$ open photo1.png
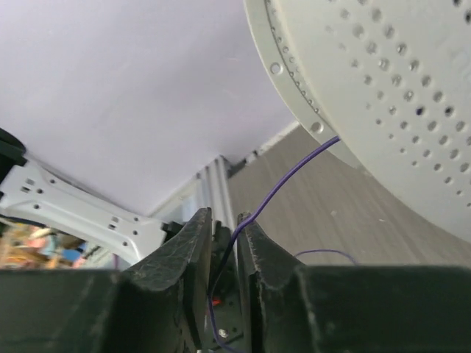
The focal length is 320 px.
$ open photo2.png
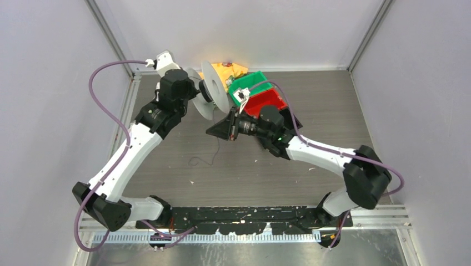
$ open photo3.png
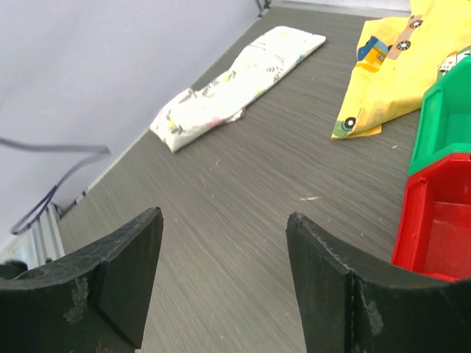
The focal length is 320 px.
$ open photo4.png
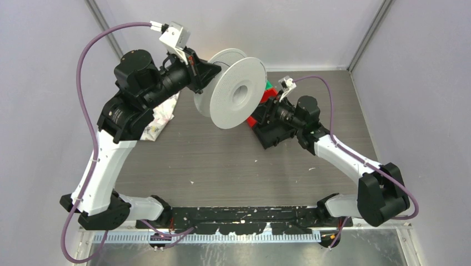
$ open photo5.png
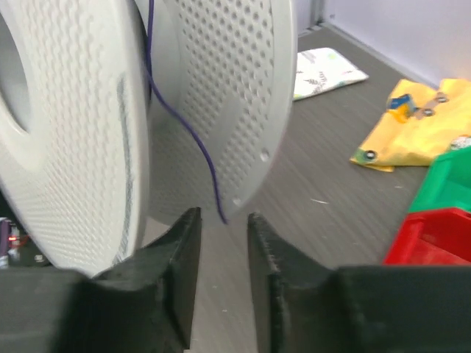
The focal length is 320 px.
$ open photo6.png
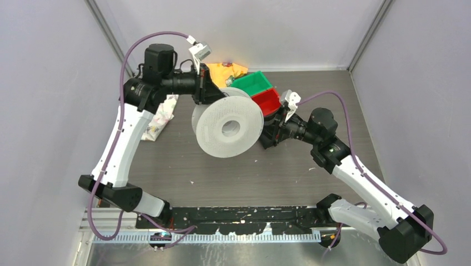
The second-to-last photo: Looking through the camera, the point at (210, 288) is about 42.8 centimetres away.
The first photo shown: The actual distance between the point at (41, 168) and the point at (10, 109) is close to 32.2 centimetres.
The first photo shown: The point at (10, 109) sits 60.0 centimetres from the camera.
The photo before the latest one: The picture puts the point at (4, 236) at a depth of 52.4 centimetres.
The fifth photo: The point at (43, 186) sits 14.1 centimetres from the camera.
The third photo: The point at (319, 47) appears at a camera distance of 58.1 centimetres.
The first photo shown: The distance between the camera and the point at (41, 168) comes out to 37.6 centimetres.
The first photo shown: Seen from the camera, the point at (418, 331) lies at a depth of 3.1 centimetres.
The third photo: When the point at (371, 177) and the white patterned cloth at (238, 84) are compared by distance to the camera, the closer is the point at (371, 177).
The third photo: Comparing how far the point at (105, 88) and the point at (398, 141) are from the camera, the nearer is the point at (398, 141).
